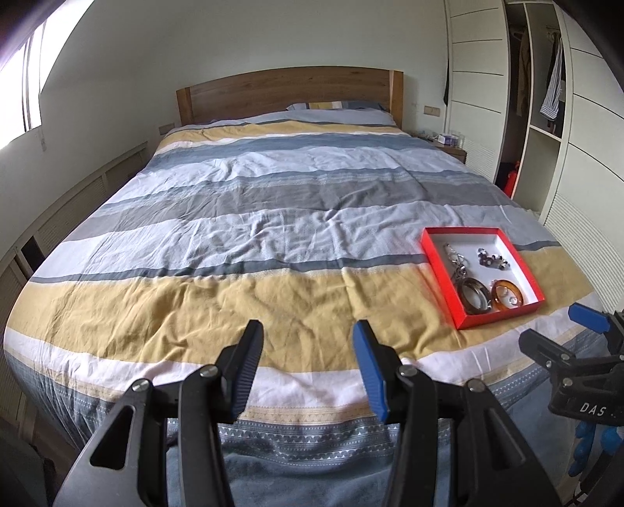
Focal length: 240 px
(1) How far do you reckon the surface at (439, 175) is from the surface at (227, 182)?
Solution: About 28.4 inches.
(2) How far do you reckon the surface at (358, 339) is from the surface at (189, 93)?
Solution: About 85.7 inches.
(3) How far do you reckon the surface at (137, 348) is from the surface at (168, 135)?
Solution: About 64.4 inches.
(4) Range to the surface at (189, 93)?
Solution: 55.8 inches or so.
